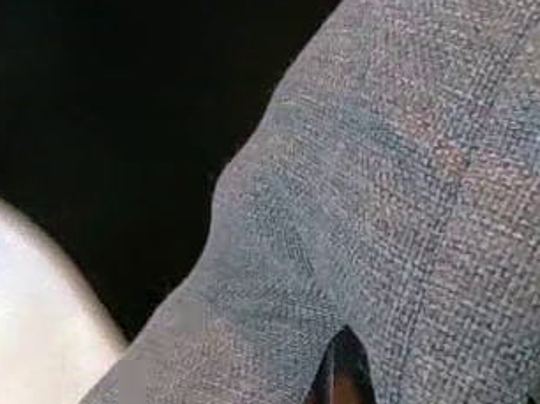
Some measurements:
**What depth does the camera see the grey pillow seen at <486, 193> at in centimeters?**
7.2 centimetres

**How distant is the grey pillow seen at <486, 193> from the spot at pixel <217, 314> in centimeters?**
7.1 centimetres

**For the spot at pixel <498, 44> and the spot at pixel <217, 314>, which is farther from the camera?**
The spot at pixel <217, 314>

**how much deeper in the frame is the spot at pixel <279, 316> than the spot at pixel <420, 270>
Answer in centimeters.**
4.5 centimetres

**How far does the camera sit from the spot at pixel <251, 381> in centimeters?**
11.5 centimetres

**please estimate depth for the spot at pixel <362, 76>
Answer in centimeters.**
9.8 centimetres

